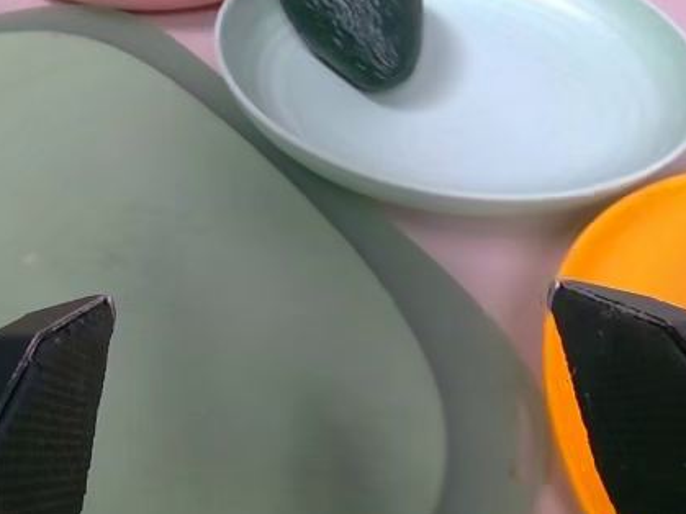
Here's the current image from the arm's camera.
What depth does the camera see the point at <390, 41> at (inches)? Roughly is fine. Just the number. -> 10
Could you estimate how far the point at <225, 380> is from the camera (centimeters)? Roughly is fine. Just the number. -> 18
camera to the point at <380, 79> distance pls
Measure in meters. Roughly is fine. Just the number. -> 0.26
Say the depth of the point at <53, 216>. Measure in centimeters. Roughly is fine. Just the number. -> 22
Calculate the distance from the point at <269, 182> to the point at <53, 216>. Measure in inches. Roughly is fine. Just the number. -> 3
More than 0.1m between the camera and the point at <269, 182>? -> Yes
